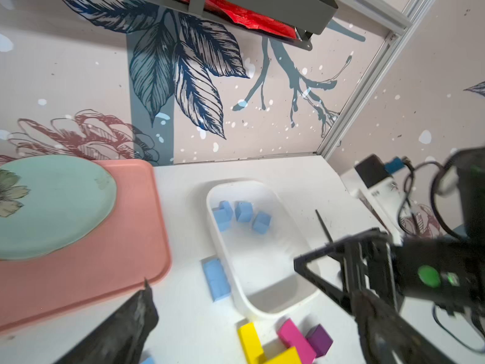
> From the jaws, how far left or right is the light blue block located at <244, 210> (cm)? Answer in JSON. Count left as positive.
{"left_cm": 1.6}
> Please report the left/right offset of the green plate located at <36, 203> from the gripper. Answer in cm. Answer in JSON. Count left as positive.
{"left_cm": 35.2}
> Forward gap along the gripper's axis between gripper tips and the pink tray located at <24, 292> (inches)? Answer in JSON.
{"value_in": 4.6}
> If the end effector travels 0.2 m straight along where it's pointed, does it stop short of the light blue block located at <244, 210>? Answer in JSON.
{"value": true}
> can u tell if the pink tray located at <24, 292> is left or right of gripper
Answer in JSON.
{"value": "left"}
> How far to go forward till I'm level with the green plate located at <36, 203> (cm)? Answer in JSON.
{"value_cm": 22.4}
